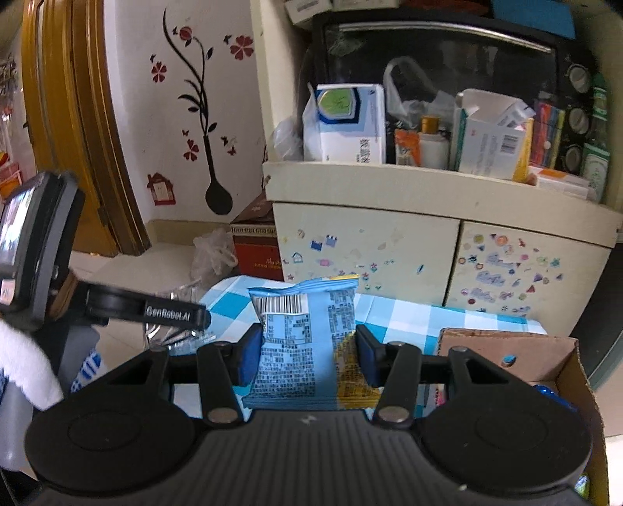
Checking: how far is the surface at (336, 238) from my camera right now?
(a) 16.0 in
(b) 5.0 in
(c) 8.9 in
a
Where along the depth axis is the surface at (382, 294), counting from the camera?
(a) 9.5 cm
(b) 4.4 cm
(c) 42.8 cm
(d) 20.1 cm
c
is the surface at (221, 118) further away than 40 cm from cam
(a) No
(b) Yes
b
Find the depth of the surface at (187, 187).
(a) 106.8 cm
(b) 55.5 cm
a
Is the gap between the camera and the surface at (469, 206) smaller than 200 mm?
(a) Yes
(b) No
b
